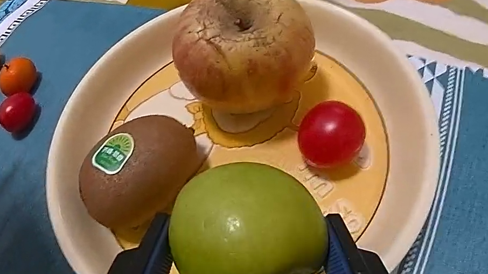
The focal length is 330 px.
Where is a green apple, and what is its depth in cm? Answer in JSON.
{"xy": [247, 233], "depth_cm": 9.3}
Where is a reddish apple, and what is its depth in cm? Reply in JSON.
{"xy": [244, 48], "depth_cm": 13.8}
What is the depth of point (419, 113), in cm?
14.1
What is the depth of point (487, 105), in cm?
16.4
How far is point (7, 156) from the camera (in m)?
0.21
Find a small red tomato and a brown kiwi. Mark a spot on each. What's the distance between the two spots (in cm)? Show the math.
Small red tomato: pixel (330, 134), depth ≈ 14.6 cm
Brown kiwi: pixel (136, 175), depth ≈ 13.5 cm
Difference across the image ≈ 8.7 cm
Depth difference = 14.6 − 13.5 = 1.1 cm
Distance = √(difference across the image² + depth difference²) = √(8.7² + 1.1²) = 8.8 cm
